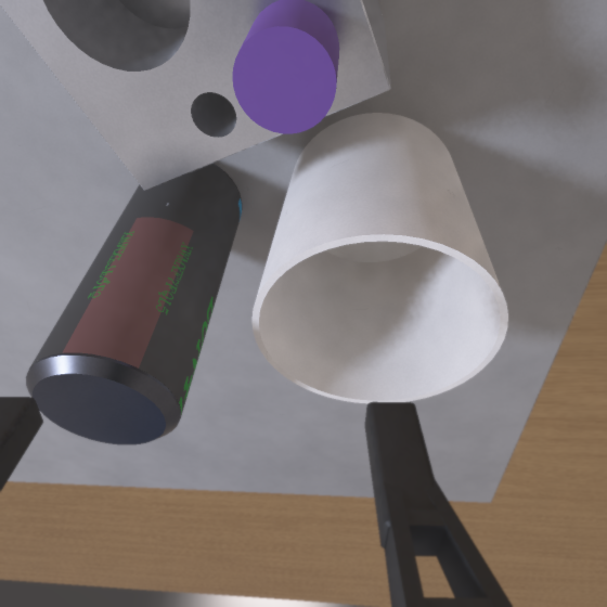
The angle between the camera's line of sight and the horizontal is 44°.
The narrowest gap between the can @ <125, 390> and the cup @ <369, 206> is 2.1 centimetres.
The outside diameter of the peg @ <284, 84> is 2.6 centimetres.
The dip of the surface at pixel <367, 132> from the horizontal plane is 87°.
